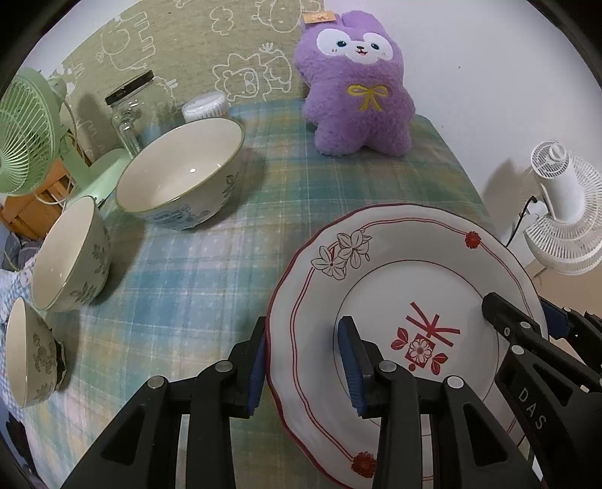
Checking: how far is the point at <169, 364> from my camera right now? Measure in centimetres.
The depth is 14.6 centimetres.
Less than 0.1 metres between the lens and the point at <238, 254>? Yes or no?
No
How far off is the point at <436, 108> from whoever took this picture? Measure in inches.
It's 11.7 inches away.
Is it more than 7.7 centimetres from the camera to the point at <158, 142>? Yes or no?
Yes
